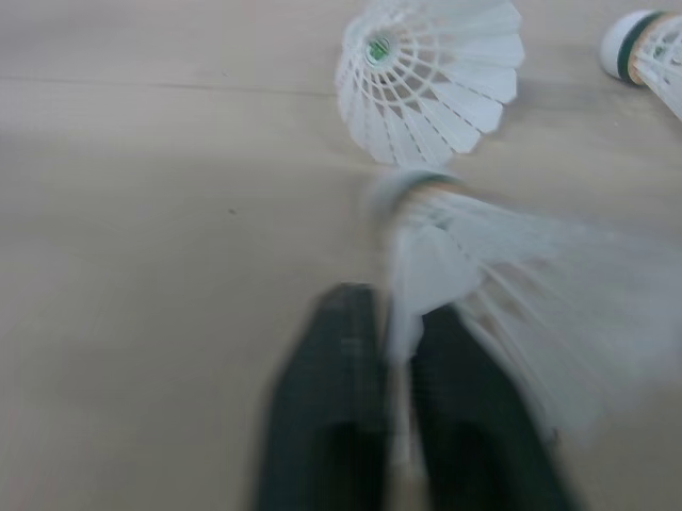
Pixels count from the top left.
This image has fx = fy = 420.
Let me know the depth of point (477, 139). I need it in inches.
6.1 inches
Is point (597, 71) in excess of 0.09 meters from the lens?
Yes
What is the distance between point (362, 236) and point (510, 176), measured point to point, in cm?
6.1 centimeters
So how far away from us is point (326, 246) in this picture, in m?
0.132 meters
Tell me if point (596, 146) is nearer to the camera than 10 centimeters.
No
